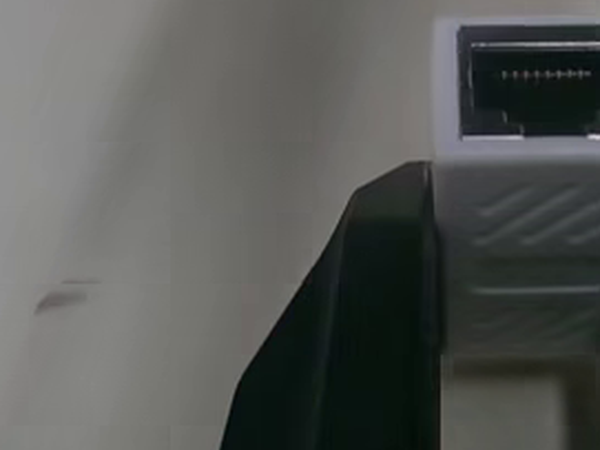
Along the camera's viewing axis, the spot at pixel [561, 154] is 0.071 metres out.
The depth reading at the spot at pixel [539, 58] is 0.076 metres.
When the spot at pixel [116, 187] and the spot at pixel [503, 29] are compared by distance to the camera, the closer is the spot at pixel [503, 29].
